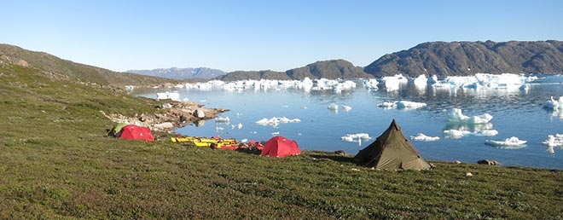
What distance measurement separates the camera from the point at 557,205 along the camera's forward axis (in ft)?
51.4

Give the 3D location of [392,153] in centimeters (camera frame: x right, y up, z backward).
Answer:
(682, -269, -2448)

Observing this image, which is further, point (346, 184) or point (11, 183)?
point (346, 184)

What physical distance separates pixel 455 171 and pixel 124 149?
20.5 meters

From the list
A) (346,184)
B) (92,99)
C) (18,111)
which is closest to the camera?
(346,184)

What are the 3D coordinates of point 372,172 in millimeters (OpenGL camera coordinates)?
(4993, -3446, -21969)

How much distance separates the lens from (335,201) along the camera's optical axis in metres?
14.3

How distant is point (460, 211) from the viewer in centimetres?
1405

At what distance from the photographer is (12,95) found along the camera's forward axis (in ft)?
173

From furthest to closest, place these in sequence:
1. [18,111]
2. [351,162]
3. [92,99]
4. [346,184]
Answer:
[92,99] > [18,111] > [351,162] > [346,184]

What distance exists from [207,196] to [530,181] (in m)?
17.0

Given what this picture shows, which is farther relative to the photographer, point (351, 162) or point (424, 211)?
point (351, 162)

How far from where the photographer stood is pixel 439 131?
52656 millimetres

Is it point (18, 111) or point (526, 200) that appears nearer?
point (526, 200)

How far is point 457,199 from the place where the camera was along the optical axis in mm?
15891

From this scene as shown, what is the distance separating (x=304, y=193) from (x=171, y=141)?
22.1 metres

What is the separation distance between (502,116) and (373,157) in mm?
51134

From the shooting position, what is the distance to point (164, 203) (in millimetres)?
13125

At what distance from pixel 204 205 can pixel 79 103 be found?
167 ft

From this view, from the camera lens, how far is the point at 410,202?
14.9 meters

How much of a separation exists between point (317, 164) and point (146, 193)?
12.1 meters

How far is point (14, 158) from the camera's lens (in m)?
18.9

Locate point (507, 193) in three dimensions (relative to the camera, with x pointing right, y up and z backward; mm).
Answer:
(9808, -3616, -17375)
